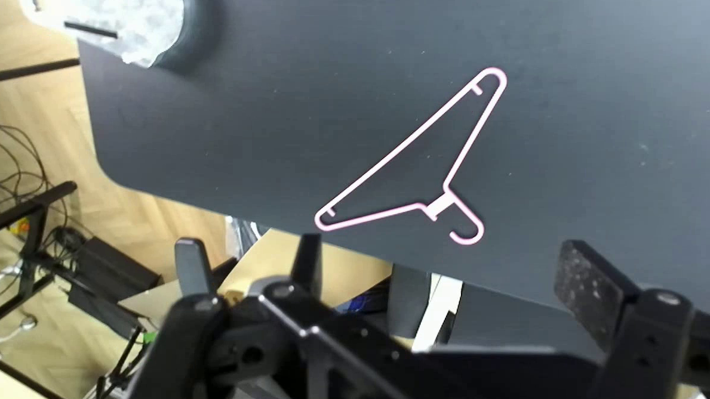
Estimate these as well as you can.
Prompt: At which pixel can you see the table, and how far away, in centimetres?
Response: (601, 136), 60 centimeters

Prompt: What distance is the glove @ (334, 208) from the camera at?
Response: No glove in view, so I can't say.

